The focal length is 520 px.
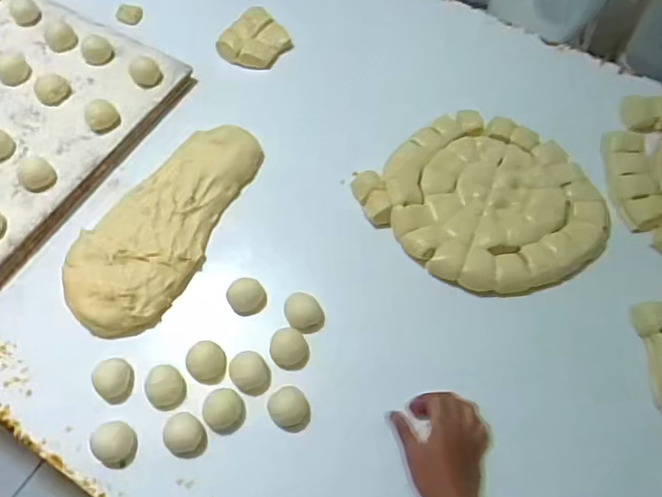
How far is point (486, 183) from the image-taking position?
2.616 feet

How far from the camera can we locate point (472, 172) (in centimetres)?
80.0

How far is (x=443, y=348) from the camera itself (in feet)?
3.744

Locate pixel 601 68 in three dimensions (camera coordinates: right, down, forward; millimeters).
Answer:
(482, -320, 928)

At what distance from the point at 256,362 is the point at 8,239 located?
0.396m

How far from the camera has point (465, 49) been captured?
1051 millimetres

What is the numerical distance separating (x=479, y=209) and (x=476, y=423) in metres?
0.308

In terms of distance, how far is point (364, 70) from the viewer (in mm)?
1176

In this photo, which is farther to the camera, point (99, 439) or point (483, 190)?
point (483, 190)

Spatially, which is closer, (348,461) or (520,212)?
(348,461)

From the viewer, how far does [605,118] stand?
851mm

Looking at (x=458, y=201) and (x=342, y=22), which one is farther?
(x=342, y=22)

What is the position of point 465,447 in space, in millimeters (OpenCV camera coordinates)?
(156, 232, 607)

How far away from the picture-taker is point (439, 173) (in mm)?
799

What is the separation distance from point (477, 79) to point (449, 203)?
15.79 inches

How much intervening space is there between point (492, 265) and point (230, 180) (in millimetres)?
406

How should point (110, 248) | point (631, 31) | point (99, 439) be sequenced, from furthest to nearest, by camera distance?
point (631, 31) → point (110, 248) → point (99, 439)

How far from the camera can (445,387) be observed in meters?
1.170

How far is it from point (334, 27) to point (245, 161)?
532 millimetres

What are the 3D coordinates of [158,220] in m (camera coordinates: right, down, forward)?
(-0.248, -0.040, 0.752)

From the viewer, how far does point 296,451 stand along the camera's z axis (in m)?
0.657

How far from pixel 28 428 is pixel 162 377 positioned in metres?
0.180

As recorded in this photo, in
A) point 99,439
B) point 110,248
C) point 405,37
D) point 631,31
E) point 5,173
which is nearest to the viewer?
point 99,439
